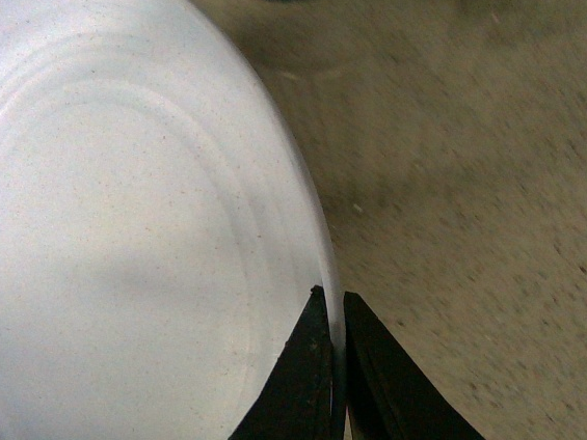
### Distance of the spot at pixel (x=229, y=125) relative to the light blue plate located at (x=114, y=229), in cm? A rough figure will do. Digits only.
6

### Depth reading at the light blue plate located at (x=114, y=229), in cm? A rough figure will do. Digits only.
14

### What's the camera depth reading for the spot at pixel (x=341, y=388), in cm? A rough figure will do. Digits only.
8

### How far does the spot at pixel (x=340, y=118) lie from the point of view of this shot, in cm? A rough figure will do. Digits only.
28

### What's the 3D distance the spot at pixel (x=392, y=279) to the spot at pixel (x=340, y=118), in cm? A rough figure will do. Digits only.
11

